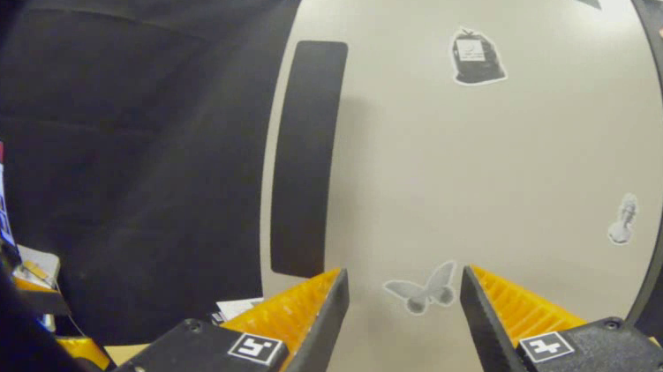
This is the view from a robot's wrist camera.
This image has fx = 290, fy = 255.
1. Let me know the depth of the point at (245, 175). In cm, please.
Around 72.2 centimetres.
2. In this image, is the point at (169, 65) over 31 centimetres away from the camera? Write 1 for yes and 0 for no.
1
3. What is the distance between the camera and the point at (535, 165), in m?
Around 0.183 metres.
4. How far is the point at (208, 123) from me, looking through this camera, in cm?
Around 64.2 centimetres.
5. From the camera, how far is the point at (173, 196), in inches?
Around 23.2 inches.
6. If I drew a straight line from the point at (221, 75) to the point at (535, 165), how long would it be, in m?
Around 0.725 metres.
